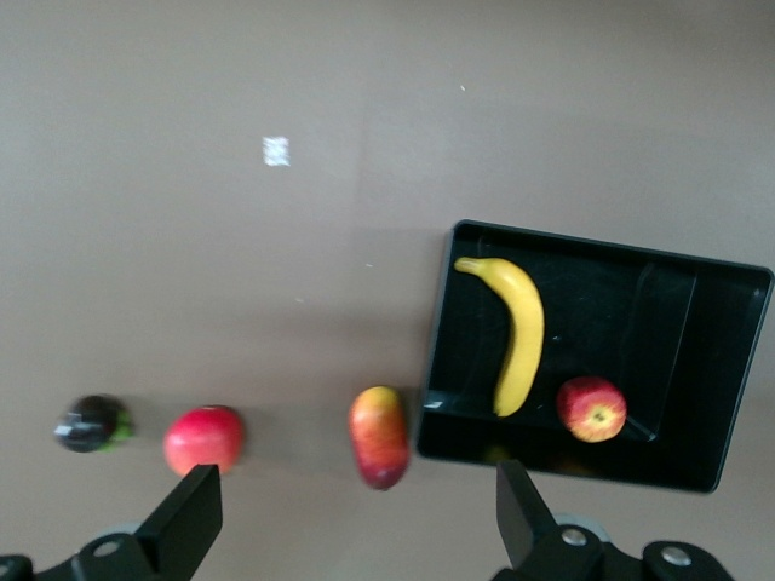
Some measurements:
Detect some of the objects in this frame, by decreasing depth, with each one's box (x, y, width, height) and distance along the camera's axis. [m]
black plastic tray: [417, 220, 356, 273]; 0.560 m
red apple: [349, 386, 60, 104]; 0.519 m
red apple: [163, 405, 82, 71]; 0.509 m
red apple: [556, 376, 71, 67]; 0.505 m
yellow banana: [454, 257, 90, 161]; 0.501 m

